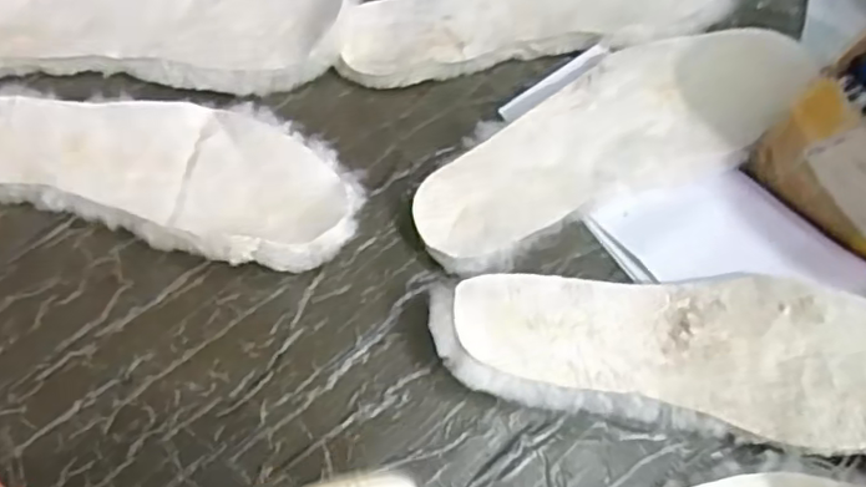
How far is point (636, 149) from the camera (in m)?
0.44
